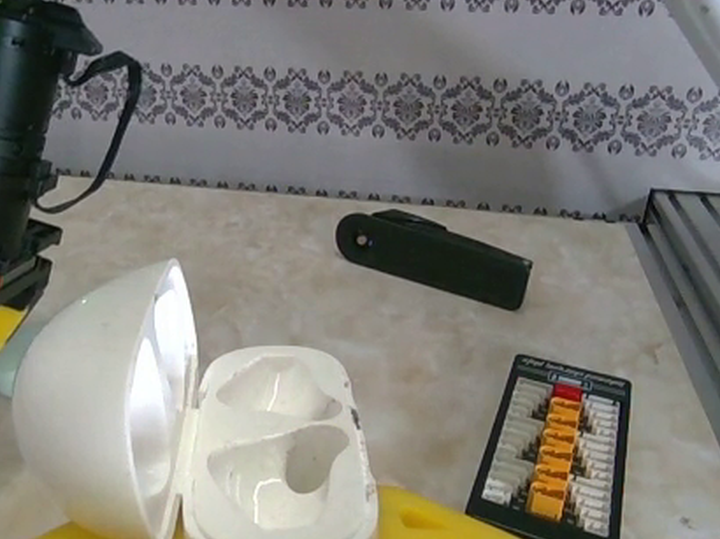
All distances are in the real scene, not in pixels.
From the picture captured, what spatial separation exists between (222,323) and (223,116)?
0.35m

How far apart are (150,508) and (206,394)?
0.02 m

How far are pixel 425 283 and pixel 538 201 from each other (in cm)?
25.3

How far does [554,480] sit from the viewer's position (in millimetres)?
345

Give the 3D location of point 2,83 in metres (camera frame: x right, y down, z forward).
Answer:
(-0.150, -0.078, 0.274)

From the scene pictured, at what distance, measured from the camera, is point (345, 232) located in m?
0.58

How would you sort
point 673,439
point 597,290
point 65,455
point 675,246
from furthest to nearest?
point 675,246 → point 597,290 → point 673,439 → point 65,455

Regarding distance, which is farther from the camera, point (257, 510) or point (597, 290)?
point (597, 290)

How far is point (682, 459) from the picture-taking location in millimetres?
404

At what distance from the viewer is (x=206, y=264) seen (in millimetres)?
572

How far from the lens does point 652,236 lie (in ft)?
2.28

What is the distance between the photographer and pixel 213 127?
2.566 ft

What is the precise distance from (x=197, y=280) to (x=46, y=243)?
20.4 cm

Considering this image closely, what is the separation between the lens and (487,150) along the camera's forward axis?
2.417ft

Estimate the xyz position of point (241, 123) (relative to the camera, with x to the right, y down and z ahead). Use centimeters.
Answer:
(-13.6, -16.6, 77.5)

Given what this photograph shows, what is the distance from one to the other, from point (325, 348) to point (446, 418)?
0.327 feet

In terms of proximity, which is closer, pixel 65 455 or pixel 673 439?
pixel 65 455

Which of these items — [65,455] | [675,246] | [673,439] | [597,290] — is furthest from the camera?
[675,246]

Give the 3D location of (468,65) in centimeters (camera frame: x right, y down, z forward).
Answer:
(10.6, -20.2, 70.0)

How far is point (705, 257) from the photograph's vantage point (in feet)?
2.04

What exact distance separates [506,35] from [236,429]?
667 mm

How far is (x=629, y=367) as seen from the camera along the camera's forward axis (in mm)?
475

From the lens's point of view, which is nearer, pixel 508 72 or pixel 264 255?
pixel 264 255
